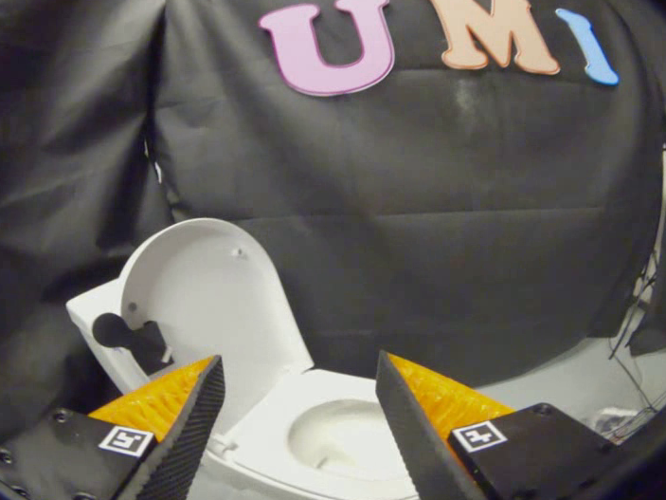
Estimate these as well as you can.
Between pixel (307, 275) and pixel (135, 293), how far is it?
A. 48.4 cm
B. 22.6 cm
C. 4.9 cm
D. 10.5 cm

A

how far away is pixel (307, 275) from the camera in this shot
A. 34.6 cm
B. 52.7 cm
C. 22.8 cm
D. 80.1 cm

D

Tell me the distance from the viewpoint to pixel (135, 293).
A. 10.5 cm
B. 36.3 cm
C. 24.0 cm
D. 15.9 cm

B

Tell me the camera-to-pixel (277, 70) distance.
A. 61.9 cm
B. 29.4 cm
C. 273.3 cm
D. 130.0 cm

A

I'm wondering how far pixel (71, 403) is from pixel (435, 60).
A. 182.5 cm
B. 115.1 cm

B

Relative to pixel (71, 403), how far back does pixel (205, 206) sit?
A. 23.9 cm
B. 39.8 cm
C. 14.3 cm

B

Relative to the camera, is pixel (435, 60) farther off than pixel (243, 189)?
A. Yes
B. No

B

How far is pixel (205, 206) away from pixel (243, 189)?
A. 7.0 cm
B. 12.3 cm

B

